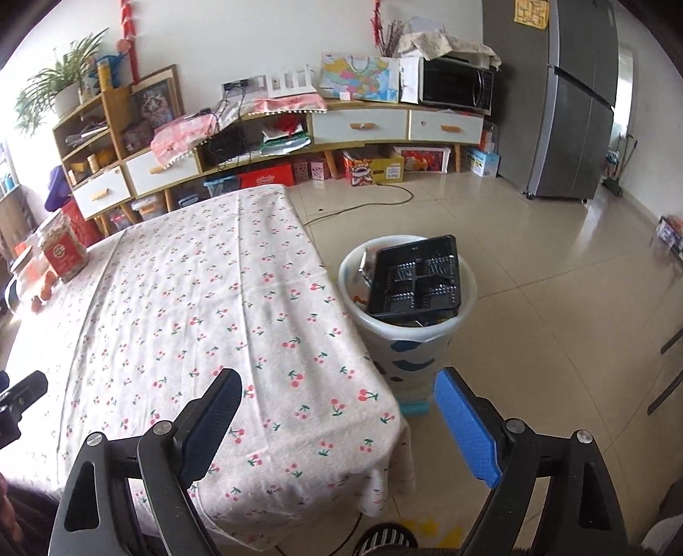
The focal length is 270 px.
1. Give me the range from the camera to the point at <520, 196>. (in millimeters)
1280 mm
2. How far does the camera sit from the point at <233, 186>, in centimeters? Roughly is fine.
112 cm
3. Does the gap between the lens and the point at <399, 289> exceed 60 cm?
no
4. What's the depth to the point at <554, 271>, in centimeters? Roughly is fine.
81 cm
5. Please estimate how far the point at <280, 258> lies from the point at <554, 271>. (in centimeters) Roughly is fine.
100 cm
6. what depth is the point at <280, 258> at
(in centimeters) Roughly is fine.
38 cm
